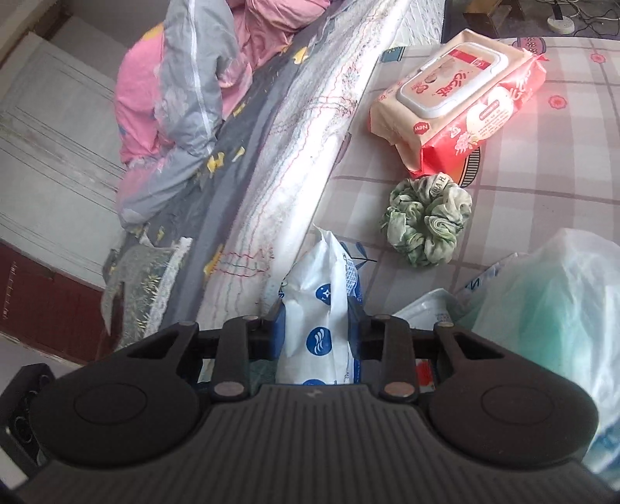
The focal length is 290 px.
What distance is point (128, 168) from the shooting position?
3.486 ft

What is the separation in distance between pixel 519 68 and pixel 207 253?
0.47 metres

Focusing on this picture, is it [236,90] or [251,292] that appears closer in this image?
[251,292]

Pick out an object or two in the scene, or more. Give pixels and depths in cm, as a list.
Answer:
- thin plastic bag [550, 310]: 8.5 cm
- green scrunchie [424, 219]: 22.3 cm
- pink-red wipes pack [461, 105]: 21.1 cm
- pink duvet [178, 95]: 62.8 cm

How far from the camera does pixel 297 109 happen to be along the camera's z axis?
433mm

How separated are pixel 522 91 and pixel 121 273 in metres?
0.88

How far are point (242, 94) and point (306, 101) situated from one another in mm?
503

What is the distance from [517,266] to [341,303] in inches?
3.70

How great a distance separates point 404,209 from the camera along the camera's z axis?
0.24m

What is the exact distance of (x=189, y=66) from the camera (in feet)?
1.85

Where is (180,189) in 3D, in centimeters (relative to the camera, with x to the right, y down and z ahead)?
(-42.0, -15.6, 82.7)

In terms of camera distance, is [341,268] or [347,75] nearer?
[341,268]

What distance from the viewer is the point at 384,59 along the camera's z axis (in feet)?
1.26

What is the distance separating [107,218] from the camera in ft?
7.24

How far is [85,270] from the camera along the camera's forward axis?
6.873ft

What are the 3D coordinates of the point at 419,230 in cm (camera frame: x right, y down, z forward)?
(8.7, -0.7, 22.9)

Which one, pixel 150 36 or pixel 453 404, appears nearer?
pixel 453 404

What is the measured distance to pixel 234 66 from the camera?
668 millimetres
